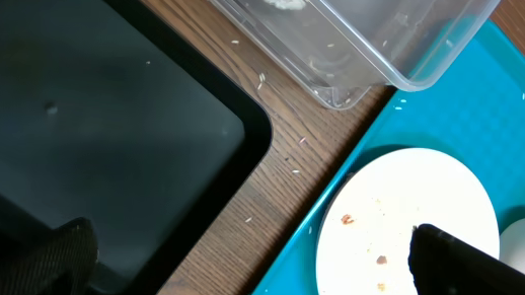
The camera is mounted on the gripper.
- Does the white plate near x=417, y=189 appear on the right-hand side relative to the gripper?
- Yep
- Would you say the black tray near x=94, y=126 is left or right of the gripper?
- Confirmed: left.
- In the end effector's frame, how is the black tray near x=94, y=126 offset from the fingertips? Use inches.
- It's 4.6 inches left, 1.5 inches down and 5.6 inches forward in the gripper's frame.
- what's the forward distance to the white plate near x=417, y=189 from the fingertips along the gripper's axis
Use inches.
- It's 6.7 inches.
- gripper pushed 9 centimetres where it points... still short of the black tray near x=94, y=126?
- Yep
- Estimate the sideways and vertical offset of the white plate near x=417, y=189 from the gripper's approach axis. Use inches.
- Shift 5.9 inches right and 4.6 inches down.
